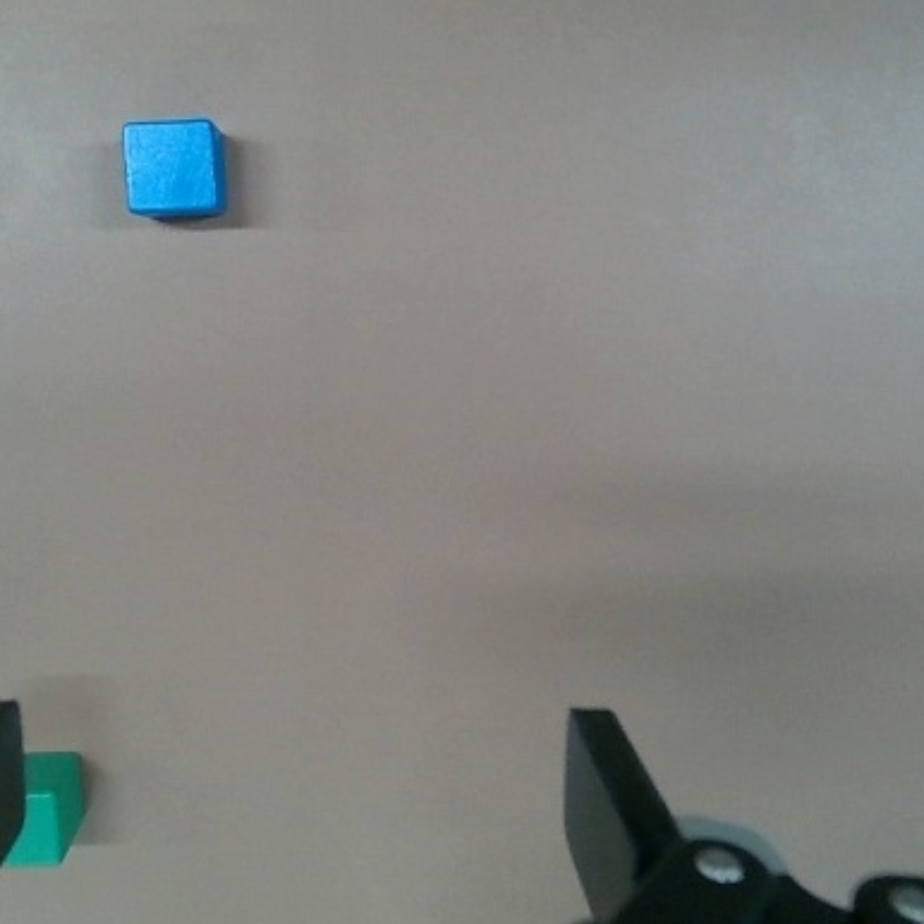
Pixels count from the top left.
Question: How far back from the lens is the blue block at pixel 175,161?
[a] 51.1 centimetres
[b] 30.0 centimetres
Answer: [a] 51.1 centimetres

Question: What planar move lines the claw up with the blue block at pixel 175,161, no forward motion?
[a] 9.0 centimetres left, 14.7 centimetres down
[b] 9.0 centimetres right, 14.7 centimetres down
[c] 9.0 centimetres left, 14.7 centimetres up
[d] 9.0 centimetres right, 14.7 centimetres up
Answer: [c] 9.0 centimetres left, 14.7 centimetres up

